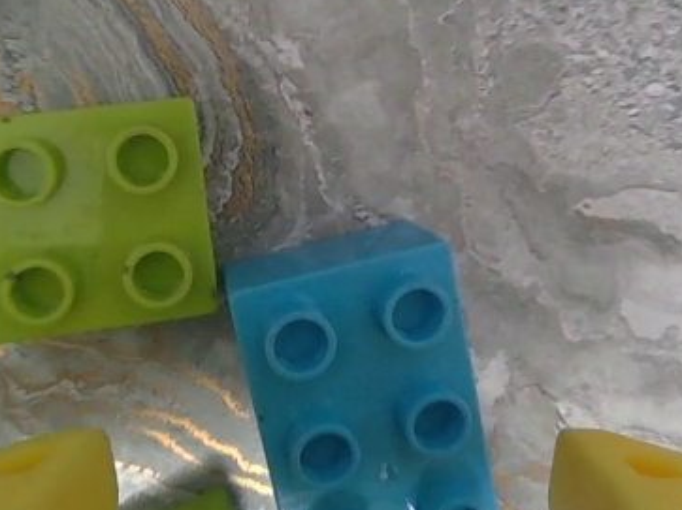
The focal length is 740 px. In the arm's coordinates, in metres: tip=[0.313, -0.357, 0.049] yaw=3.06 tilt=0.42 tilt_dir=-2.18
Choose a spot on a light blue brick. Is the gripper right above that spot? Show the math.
Light blue brick: at (370, 381)
Going straight down, the gripper lands at: (322, 450)
Gap right in the image: about 0.007 m
Gap up in the image: about 0.008 m
Image right, in the arm's axes = (cos(yaw), sin(yaw)) = (cos(3.06), sin(3.06)) = (-0.997, 0.082)
Image up, in the arm's axes = (-sin(yaw), cos(yaw)) = (-0.082, -0.997)
Move = gap right * image right + gap up * image up = 0.007 * (-0.997, 0.082) + 0.008 * (-0.082, -0.997) = (-0.008, -0.007) m
Goal = tip + move = (0.313, -0.357) + (-0.008, -0.007) = (0.305, -0.364) m
Length of the move = sqrt((-0.008)^2 + (-0.007)^2) = 0.011 m
Lined up (within 0.02 m)? 0.011 < 0.02, so yes
